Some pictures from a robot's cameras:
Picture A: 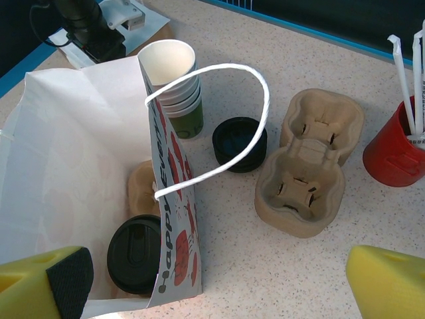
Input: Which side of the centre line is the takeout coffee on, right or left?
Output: left
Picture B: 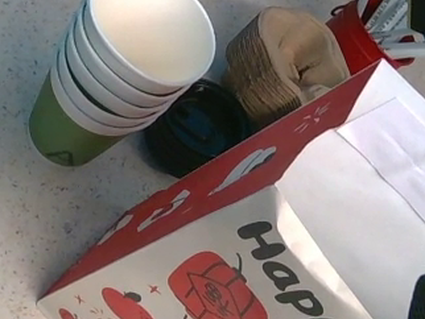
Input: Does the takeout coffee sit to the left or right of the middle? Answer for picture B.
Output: left
